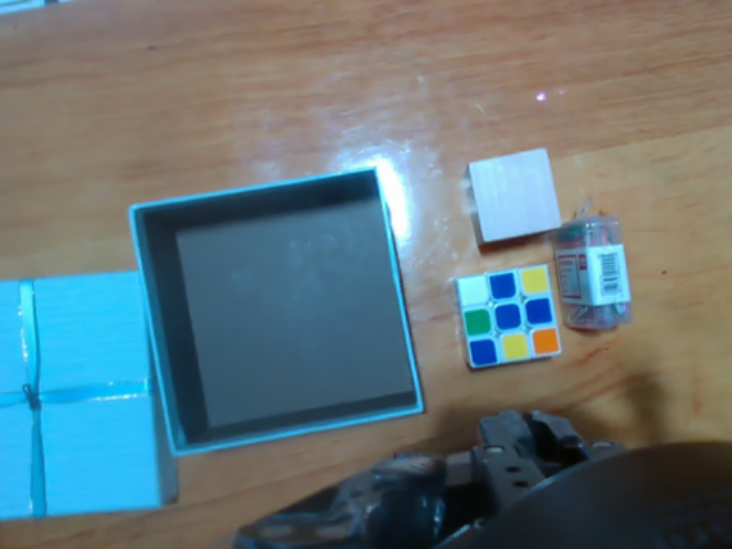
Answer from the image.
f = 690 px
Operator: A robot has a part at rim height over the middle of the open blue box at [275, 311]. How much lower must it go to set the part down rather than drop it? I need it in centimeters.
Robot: 7
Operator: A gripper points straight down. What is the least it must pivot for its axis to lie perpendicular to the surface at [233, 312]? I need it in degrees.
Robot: 1
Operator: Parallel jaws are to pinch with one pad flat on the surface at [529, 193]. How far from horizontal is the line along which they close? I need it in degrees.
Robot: 89
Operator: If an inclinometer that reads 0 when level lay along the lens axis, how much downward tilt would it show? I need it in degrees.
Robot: 87
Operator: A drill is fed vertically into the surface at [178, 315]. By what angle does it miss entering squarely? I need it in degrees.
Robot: 89
